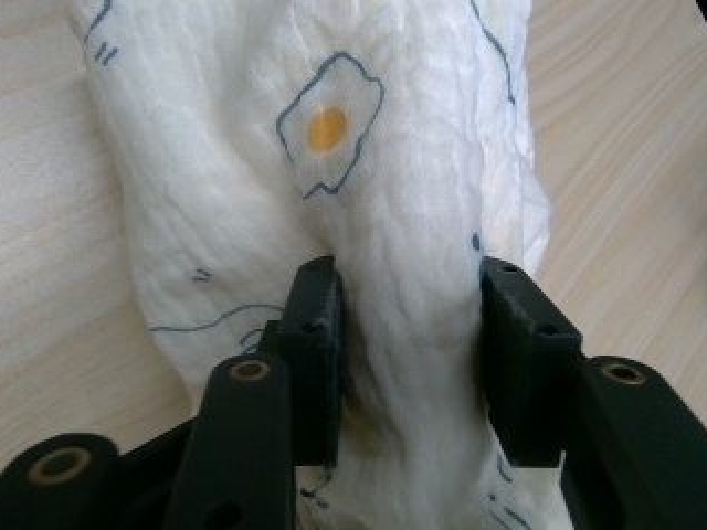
**Need depth of point (416,241) from the camera. A rough figure will do. Tell me briefly.**
It's about 85 mm away.

**Point (279,195) is how far from the camera? A rough figure will do. Tell me briefly.**
Maybe 107 mm.

**Please report the distance between the lens and point (376,453). A rough figure will do. Tell me briefly.**
Looks like 90 mm.

**What distance separates point (480,425) from point (177,85)? A rough figure will do. Tell me briefly.**
About 92 mm, straight-line.

**Point (177,85) — depth? A rough figure will do. Tell me briefly.**
That's 101 mm.

**How far does point (171,270) lie from the point of view of this shot? A rough figure will do. Tell me briefly.**
Close to 107 mm.

**Measure point (416,241) to point (376,453), straight line. A rough figure will do. Tell me briefly.**
My estimate is 41 mm.

**How far into the scene is point (480,425), counting from the camera? A rough figure will do. Tell me briefly.**
90 mm from the camera.

